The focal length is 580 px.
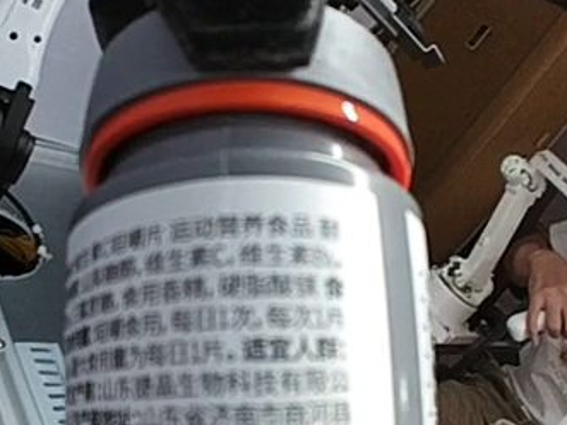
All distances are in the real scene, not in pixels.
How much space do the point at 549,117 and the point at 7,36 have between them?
2.905 meters

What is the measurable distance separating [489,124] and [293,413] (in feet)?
8.941

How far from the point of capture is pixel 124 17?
14.0 cm

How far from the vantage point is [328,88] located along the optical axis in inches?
2.69

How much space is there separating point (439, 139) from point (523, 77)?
1.661 feet

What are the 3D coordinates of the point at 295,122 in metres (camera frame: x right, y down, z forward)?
(0.001, -0.011, 0.067)

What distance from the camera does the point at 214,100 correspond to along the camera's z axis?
0.066 meters

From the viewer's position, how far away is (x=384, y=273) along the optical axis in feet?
0.204

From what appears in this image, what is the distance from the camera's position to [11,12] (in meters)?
0.364

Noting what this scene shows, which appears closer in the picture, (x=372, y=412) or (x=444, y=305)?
(x=372, y=412)

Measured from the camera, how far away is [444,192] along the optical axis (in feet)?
8.724

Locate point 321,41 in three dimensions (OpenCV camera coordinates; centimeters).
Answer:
(0.5, -2.2, 7.1)

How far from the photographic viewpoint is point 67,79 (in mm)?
646

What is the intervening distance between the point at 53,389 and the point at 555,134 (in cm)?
312.0

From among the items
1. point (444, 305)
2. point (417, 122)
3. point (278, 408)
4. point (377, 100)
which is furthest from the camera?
point (417, 122)

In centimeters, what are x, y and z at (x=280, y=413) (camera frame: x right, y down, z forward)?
(0.0, 1.9, 5.1)

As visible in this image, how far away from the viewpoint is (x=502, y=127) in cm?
257.7

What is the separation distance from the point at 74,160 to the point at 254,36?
672mm

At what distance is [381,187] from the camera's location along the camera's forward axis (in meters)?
0.067

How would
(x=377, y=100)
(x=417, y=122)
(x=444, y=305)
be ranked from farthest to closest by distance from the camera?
(x=417, y=122), (x=444, y=305), (x=377, y=100)

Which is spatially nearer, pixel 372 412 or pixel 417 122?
pixel 372 412

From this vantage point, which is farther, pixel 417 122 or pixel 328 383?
pixel 417 122

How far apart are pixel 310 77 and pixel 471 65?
2.832 metres
